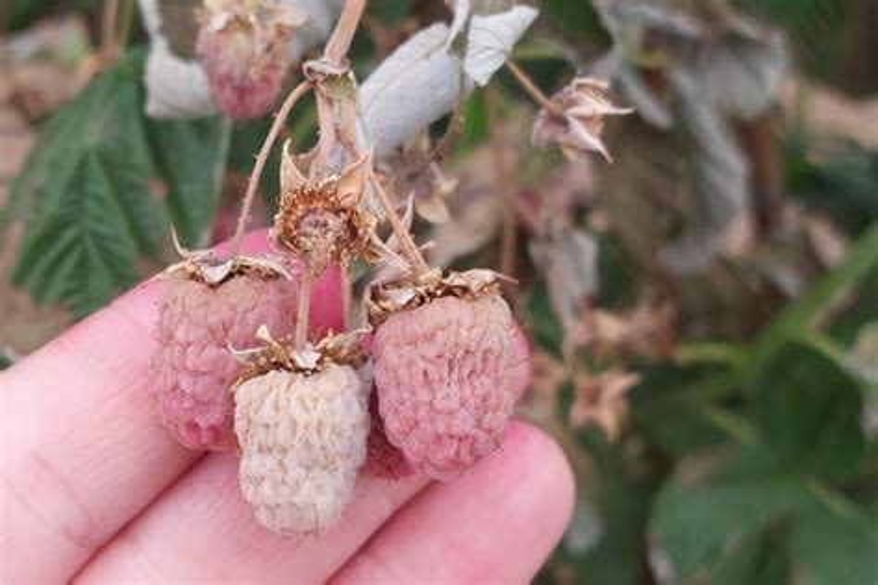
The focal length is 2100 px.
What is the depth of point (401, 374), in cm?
22.3
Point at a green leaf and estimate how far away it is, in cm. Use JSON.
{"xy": [89, 197], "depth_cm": 29.6}
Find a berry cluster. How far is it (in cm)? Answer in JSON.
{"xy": [328, 374], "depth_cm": 22.2}
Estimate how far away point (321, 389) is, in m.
0.22
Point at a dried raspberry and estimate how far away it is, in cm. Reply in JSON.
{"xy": [445, 382], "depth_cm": 22.3}
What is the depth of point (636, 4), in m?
0.30
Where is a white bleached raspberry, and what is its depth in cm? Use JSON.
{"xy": [301, 445], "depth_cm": 21.9}
